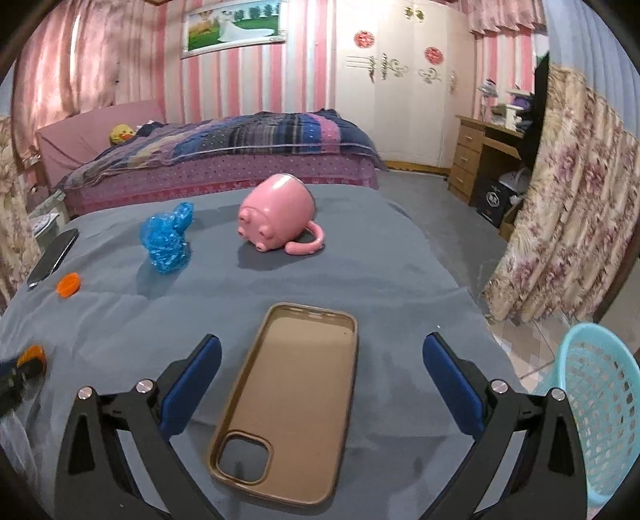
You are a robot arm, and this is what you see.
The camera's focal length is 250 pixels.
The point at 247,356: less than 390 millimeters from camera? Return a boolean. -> True
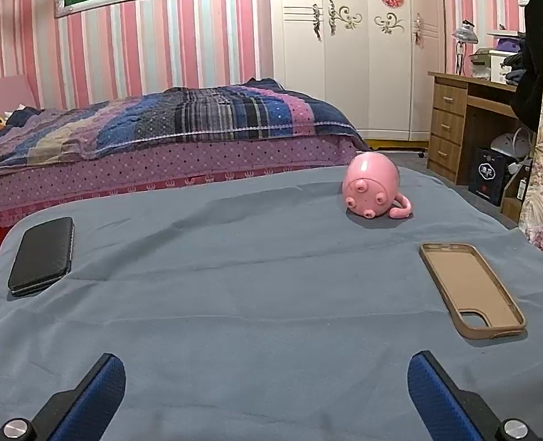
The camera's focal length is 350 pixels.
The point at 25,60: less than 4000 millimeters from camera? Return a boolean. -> True
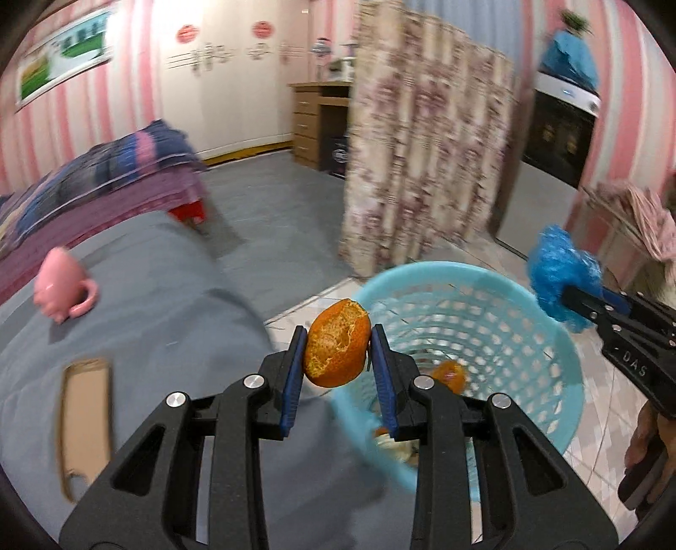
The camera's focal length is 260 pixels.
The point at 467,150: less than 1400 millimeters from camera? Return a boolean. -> True
